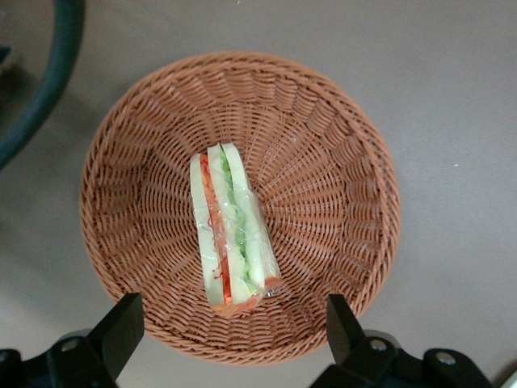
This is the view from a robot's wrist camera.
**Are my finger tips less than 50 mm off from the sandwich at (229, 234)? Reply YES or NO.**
NO

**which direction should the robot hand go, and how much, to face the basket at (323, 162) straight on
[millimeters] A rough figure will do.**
right: 74 mm; up: 63 mm

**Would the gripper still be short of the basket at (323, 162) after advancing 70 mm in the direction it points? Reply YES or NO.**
YES

